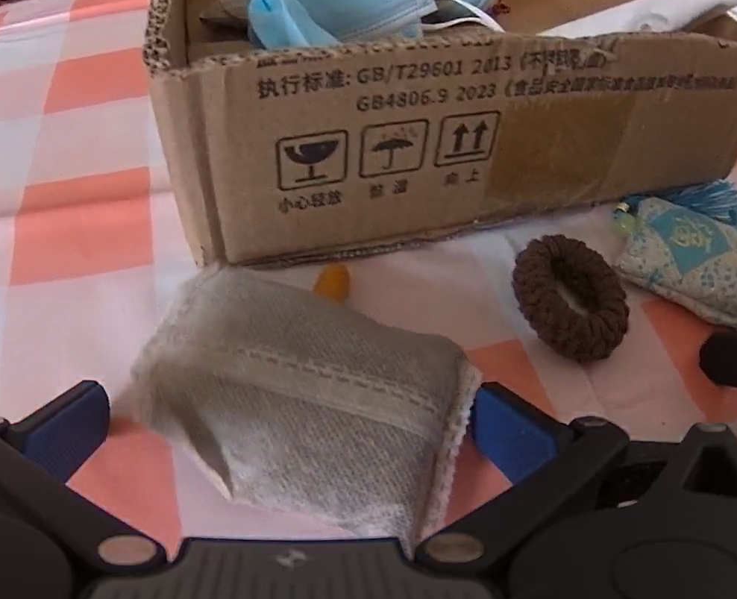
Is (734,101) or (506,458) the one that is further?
(734,101)

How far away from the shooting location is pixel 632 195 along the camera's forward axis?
21.6 centimetres

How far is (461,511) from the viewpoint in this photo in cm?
13.7

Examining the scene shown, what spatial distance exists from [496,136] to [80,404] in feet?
0.460

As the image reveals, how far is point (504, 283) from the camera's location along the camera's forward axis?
0.189m

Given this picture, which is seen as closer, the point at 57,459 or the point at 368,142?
the point at 57,459

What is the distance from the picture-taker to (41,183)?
0.644ft

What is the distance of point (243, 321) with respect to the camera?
14.5 cm

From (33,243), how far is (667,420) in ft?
0.755

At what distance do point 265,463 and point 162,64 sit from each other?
3.96 inches

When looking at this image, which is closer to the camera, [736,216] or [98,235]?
[98,235]

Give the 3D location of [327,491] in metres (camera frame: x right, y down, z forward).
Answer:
(-0.009, 0.046, 0.128)

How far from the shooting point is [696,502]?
6.8 cm

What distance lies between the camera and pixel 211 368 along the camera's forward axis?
0.136 meters

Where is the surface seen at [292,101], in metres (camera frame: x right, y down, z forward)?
(-0.018, -0.050, 0.133)

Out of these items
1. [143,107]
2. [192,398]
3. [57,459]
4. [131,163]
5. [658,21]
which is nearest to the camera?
[57,459]

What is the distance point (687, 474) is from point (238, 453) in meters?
0.099

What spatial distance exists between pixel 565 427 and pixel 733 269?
0.417 feet

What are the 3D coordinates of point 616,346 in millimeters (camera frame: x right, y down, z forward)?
(85, 17, 176)

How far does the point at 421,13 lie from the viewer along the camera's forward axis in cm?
23.3

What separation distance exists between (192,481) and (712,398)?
0.561 ft

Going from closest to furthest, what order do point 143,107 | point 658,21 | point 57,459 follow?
point 57,459 < point 658,21 < point 143,107

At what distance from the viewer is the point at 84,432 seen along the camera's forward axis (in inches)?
4.65
